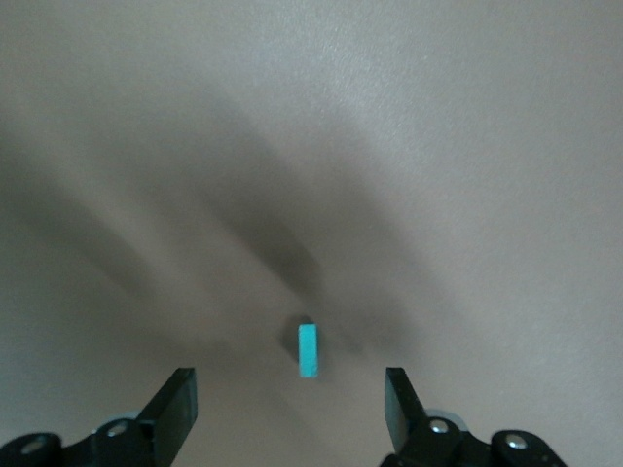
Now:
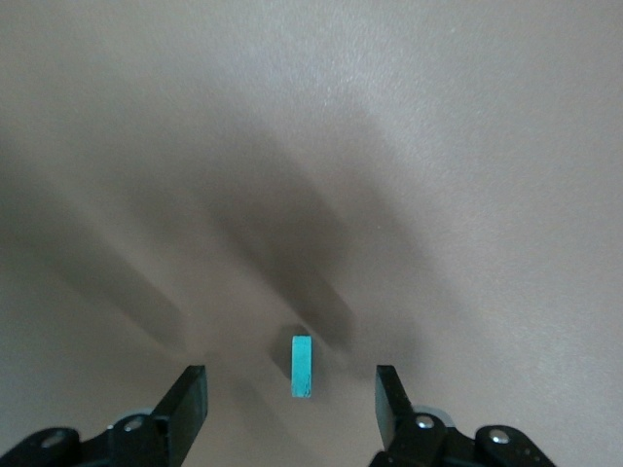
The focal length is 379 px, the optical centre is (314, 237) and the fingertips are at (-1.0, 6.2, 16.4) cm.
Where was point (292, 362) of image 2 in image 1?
[299, 347]
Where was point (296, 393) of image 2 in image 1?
[303, 374]
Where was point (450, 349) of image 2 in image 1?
[442, 335]
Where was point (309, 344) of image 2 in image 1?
[313, 331]
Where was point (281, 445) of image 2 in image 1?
[290, 422]
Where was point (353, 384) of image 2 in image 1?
[355, 365]
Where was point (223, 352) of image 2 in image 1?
[229, 335]
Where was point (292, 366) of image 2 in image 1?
[299, 350]
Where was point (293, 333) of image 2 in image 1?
[299, 321]
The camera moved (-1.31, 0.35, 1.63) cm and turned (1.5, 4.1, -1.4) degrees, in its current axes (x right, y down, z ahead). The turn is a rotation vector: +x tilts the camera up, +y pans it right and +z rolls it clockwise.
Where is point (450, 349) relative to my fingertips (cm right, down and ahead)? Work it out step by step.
Same point in image 1: (442, 335)
Lens distortion: small
With the camera's turn undone = (442, 335) rotated by (-1.5, -4.1, 1.4) degrees = (411, 346)
Shift in x = 411 - 450 = -39 px
Pixels from centre = 411 - 314 = 97 px
Depth = (focal length · move right - pixels from centre · move ahead) / shift = (379 · (-1.31) - 97 · 1.63) / (-39) = (-496.49 - 158.11) / (-39) = -654.6 / (-39) = 16.8 cm
Right of the camera = (x - centre x) · depth / focal length = (450 - 314) · 16.8 / 379 = 6.0 cm
Down from the camera = (y - centre y) · depth / focal length = (349 - 237) · 16.8 / 379 = 5.0 cm
From the fingertips = (right, down, depth) - fingertips = (6.0, 5.0, 16.8) - (-1.0, 6.2, 16.4) = (7.0, -1.2, 0.4) cm
Between the fingers? no
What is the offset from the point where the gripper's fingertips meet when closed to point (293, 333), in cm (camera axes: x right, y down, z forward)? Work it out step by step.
Same point in image 1: (299, 321)
Lens distortion: small
With the camera's turn undone = (299, 321) rotated by (-1.5, -4.1, 1.4) degrees = (269, 331)
Shift in x = 269 - 293 = -24 px
Pixels from centre = 269 - 314 = -45 px
Depth = (focal length · move right - pixels from centre · move ahead) / shift = (379 · (-1.31) - (-45) · 1.63) / (-24) = (-496.49 - (-73.35)) / (-24) = -423.14 / (-24) = 17.6 cm
Right of the camera = (x - centre x) · depth / focal length = (293 - 314) · 17.6 / 379 = -1.0 cm
Down from the camera = (y - centre y) · depth / focal length = (333 - 237) · 17.6 / 379 = 4.5 cm
From the fingertips = (right, down, depth) - fingertips = (-1.0, 4.5, 17.6) - (-1.0, 6.2, 16.4) = (0.0, -1.7, 1.2) cm
Between the fingers? maybe
